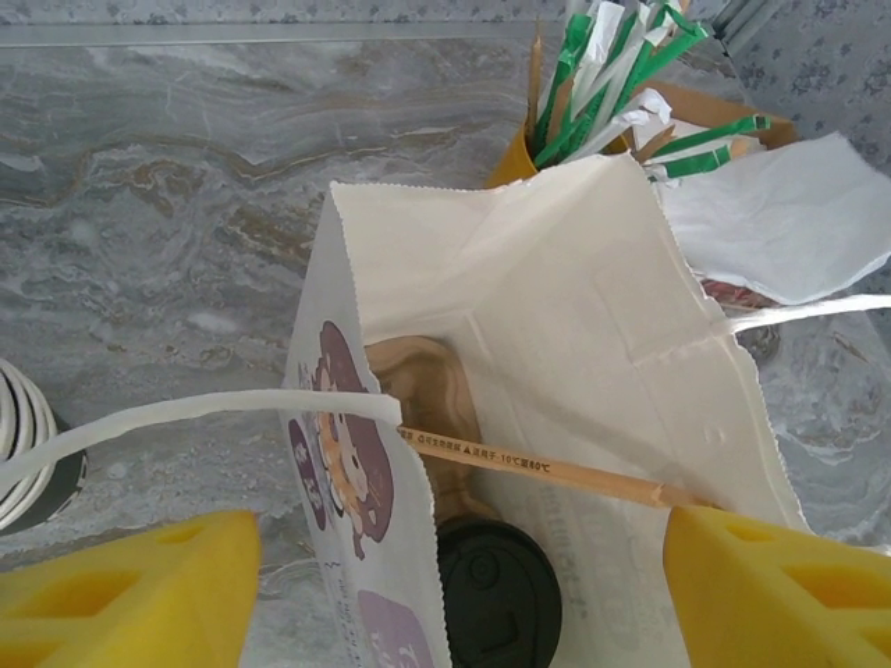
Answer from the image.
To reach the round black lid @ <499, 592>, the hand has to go right.
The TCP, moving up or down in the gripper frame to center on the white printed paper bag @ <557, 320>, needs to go 3.2 cm down.
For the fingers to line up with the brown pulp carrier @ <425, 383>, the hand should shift 2.2 cm to the left.
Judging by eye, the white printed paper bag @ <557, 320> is 25.3 cm from the camera.
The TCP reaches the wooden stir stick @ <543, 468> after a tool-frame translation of 3.7 cm to the right, 8.3 cm down and 12.1 cm forward.
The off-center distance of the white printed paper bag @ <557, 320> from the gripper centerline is 4.5 cm to the right.
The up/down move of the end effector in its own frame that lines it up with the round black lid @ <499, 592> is 15.6 cm down.
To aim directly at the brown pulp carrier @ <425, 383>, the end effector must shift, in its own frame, down.
